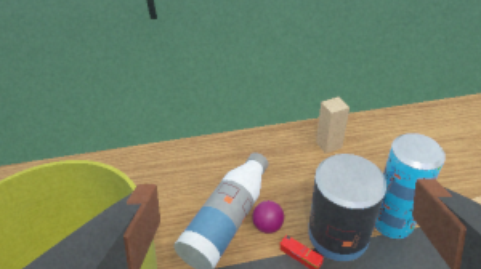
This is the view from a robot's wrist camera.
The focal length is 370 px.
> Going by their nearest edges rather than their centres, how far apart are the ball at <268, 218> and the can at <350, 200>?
~3 cm.
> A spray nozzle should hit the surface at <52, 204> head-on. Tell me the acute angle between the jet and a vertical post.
~86°.
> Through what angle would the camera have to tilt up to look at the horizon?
~43°.
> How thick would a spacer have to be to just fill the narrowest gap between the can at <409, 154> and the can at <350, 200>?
~1 cm.
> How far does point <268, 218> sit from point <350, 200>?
~11 cm.
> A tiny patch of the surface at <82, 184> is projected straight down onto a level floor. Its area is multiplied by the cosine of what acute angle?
~88°.
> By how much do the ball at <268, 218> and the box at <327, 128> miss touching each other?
~13 cm.
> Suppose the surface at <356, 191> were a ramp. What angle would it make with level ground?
~0°.
